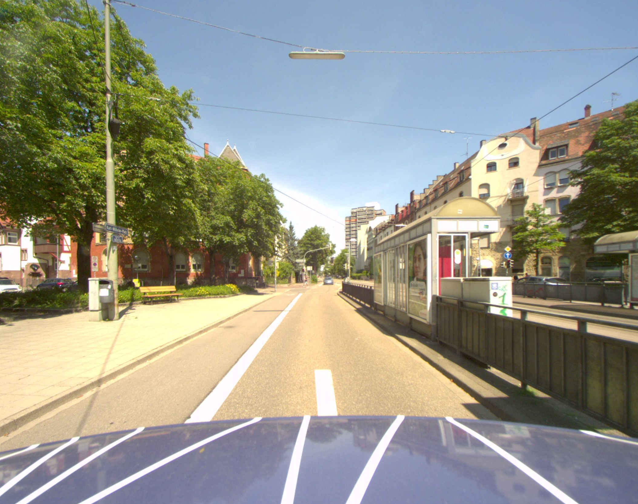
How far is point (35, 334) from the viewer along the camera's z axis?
662 centimetres

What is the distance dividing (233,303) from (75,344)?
949cm

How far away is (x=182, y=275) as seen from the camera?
34227 mm

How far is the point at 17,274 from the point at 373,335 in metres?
56.8

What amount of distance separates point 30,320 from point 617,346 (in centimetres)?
1394

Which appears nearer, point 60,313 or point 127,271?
point 60,313

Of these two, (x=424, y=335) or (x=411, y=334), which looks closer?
(x=424, y=335)

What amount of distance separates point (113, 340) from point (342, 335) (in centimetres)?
580

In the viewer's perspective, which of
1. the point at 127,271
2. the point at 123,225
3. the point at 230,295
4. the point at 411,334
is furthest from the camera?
the point at 127,271

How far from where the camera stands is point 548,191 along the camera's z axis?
3625 centimetres

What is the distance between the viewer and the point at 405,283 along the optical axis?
24.1ft

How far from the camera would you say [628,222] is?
1940cm

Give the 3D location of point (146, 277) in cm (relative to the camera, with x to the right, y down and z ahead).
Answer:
(-2006, 303, 3118)

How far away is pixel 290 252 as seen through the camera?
5569cm

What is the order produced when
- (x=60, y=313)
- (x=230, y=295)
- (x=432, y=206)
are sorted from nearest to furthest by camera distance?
(x=60, y=313)
(x=230, y=295)
(x=432, y=206)

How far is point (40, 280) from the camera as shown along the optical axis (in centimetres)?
3514

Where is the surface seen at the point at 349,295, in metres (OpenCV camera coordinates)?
(2.05, 3.00, 18.79)

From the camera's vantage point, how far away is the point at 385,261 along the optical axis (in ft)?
31.3

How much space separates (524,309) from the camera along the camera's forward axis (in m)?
12.9

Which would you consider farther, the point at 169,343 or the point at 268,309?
the point at 268,309

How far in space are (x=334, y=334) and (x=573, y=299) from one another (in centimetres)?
1277

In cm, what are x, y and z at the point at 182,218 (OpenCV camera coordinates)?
(-791, -190, 1594)

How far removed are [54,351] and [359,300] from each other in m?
12.0
